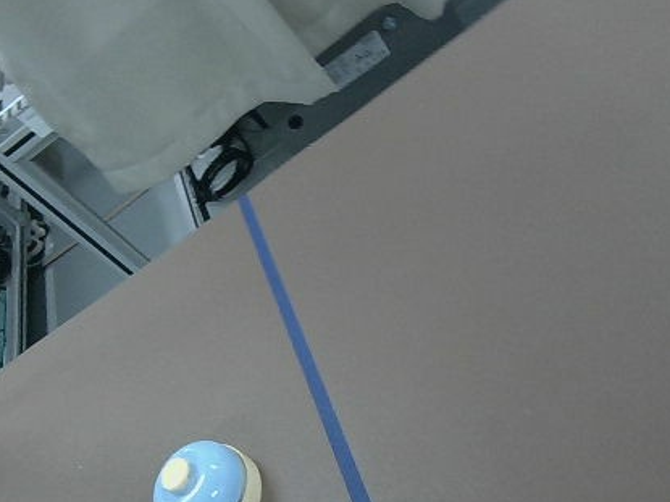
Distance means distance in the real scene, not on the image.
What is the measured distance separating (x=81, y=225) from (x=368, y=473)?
101.0cm

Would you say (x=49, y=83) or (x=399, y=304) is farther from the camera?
(x=49, y=83)

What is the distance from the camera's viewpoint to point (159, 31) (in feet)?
3.718

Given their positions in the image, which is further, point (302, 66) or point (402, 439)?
point (302, 66)

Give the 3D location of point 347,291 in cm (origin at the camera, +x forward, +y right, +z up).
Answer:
(51.8, 0.9, -2.8)

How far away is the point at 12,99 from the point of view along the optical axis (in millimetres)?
1196

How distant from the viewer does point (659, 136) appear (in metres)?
0.461

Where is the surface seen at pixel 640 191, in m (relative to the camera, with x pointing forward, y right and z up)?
(0.444, 0.177, 0.035)

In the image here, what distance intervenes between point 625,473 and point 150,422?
12.98 inches

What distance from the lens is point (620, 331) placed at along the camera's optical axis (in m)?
0.399

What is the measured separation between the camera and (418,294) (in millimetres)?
484

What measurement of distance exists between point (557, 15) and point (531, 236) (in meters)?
0.207

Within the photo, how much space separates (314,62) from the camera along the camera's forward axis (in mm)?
1148

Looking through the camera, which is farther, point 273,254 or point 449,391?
point 273,254

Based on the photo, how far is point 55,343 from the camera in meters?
0.662

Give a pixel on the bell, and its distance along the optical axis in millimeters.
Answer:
(207, 496), 430 millimeters

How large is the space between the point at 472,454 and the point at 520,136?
0.229 meters

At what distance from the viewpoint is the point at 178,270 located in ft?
2.076
